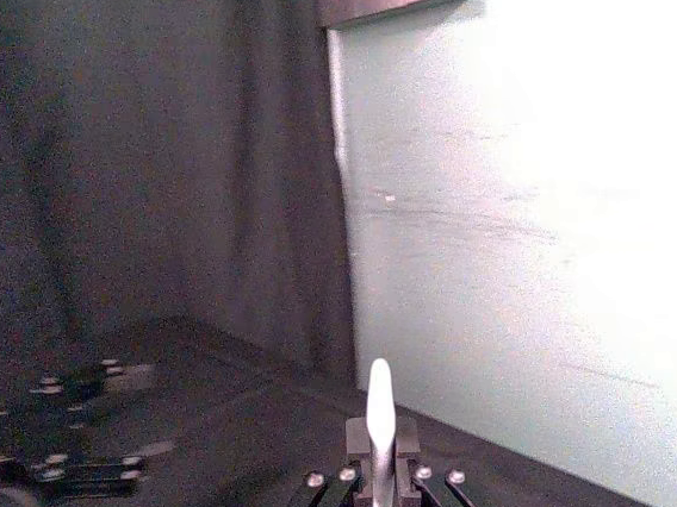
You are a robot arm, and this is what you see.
Looking at this photo, what's the depth of pixel 173,330?
a: 1525 mm
b: 761 mm

b: 761 mm

Does pixel 8,20 sit beyond the 300 mm mark from the camera?
a: No
b: Yes

b: Yes

What depth does the camera see pixel 176,193 at?
a: 777 mm
b: 389 mm

a: 777 mm

In this picture, how far from the camera is pixel 565,96?
a: 602 mm
b: 1289 mm
c: 881 mm
d: 411 mm

a: 602 mm

Is pixel 310,374 nearer to the camera than pixel 134,170, or the other way round?
a: pixel 134,170
b: pixel 310,374

b: pixel 310,374

Please tell me the depth of pixel 613,429 as seen from the camera.
a: 383 mm
b: 224 mm
c: 1121 mm
d: 656 mm

d: 656 mm

I want to know how far pixel 134,170 is from pixel 565,96.
a: 407 mm
b: 631 mm

b: 631 mm

